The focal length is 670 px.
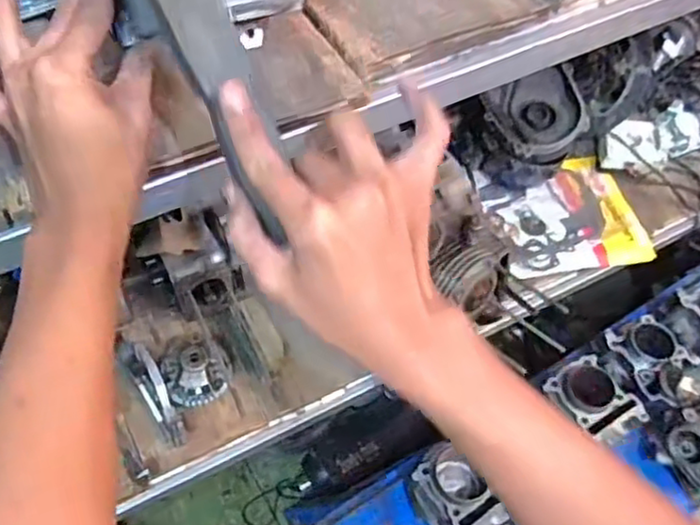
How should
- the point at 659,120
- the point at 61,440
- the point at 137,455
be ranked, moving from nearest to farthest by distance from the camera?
1. the point at 61,440
2. the point at 137,455
3. the point at 659,120

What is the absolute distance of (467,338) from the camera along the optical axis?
35.3cm

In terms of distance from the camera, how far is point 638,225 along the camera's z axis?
44.65 inches

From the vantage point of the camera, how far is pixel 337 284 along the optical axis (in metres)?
0.320

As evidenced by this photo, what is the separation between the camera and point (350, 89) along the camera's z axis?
45.8cm

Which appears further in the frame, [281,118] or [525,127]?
[525,127]

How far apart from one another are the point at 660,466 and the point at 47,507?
86.2 cm

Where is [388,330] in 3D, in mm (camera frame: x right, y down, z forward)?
(19, 34, 335)

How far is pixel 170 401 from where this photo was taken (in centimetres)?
90.4

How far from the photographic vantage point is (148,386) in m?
0.917

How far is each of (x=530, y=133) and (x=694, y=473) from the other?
551mm

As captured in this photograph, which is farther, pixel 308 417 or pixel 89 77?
pixel 308 417

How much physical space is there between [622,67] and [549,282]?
1.258ft

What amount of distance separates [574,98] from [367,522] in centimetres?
72.3

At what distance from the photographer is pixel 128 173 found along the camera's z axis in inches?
14.33

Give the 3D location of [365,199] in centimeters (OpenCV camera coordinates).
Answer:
(0.7, -3.0, 31.8)

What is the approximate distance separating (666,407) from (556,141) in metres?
0.441

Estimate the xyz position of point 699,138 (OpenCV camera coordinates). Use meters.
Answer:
(0.609, -0.217, 1.202)

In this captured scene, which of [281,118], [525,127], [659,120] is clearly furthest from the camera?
[659,120]

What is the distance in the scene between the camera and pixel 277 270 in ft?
1.118

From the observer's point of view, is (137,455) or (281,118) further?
(137,455)

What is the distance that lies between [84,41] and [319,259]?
172mm

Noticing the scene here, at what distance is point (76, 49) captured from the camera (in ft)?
1.125
